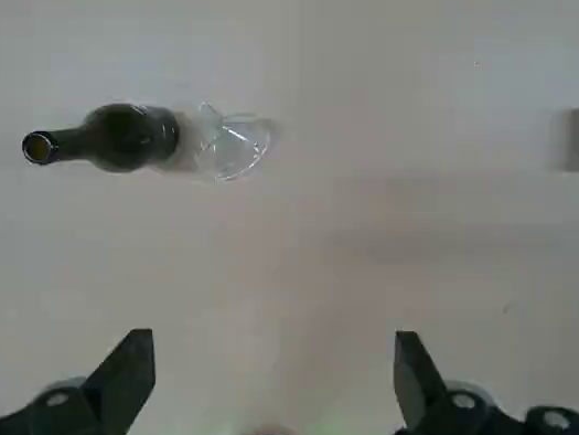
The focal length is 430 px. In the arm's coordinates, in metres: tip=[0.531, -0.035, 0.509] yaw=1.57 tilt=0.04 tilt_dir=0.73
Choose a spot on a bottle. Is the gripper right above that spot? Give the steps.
Bottle: at (125, 138)
Spot straight below the gripper: (291, 182)
Error right in the picture ≈ -0.189 m
Error up in the picture ≈ 0.069 m
Picture right, in the arm's axes = (cos(yaw), sin(yaw)) = (cos(1.57), sin(1.57)) = (0.001, 1.000)
Picture up, in the arm's axes = (-sin(yaw), cos(yaw)) = (-1.000, 0.001)
Move = error right × picture right + error up × picture up = -0.189 × (0.001, 1.000) + 0.069 × (-1.000, 0.001) = (-0.069, -0.189) m
Target = tip + move = (0.531, -0.035) + (-0.069, -0.189) = (0.462, -0.224) m
Distance to move = √((-0.069)² + (-0.189)²) = 0.201 m
Lined up (within 0.02 m)? 0.201 ≥ 0.02, so no
